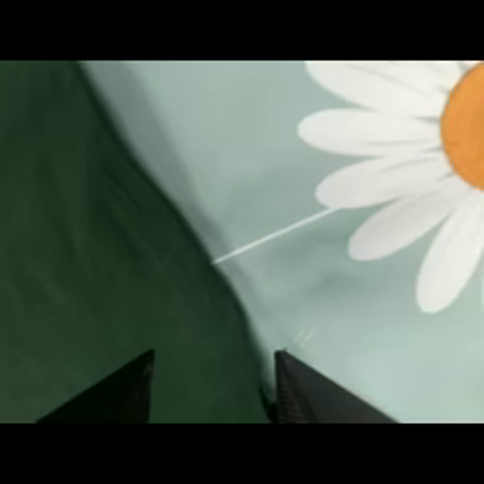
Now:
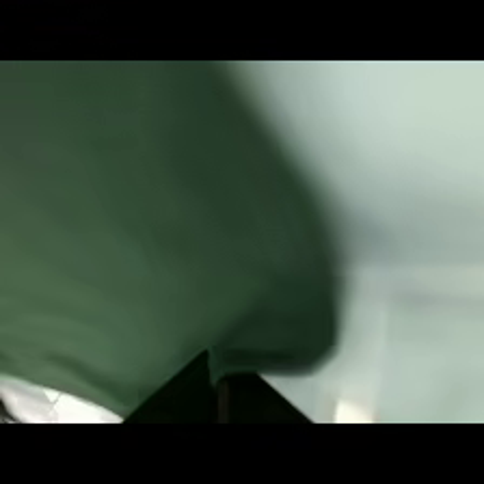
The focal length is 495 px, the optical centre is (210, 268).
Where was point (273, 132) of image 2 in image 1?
[140, 164]
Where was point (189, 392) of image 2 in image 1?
on the gripper
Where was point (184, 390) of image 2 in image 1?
on the gripper
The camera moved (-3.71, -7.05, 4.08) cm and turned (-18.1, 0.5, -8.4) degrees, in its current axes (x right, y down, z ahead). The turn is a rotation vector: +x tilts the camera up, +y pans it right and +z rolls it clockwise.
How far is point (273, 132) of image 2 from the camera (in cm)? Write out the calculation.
In image 1: (140, 164)
Lens distortion: small
Without the rotation = (140, 164) rotated by (18.1, -0.5, 8.4) degrees = (157, -28)
Parallax in y = -28 - 132 = -160 px
Pixels from centre = -28 - 268 = -296 px
Depth = (focal length * move down - pixels from centre * move ahead) / parallax = (495 * (-7.05) - (-296) * 4.08) / (-160) = (-3489.75 - (-1207.68)) / (-160) = -2282.07 / (-160) = 14.3 cm
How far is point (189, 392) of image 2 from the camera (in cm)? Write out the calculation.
In image 1: it moves with the camera, so can't triangulate
Depth ≈ 15.0 cm
